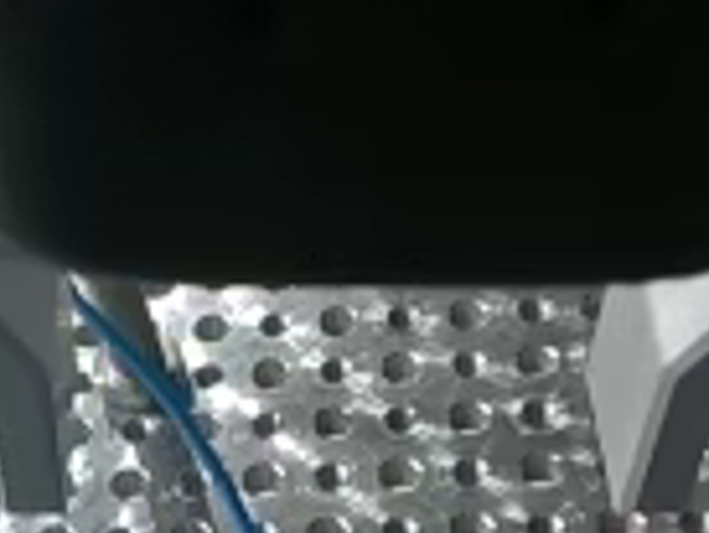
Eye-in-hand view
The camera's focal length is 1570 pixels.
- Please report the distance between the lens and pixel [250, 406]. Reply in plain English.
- The camera is 33.4 centimeters from pixel [250, 406].
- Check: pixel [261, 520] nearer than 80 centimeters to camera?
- Yes.
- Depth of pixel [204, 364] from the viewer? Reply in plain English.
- 34.3 centimeters.
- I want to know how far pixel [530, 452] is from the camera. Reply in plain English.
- The depth is 31.8 centimeters.
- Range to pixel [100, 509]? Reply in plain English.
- Roughly 32.1 centimeters.
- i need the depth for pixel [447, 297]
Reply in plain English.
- About 34.8 centimeters from the camera.
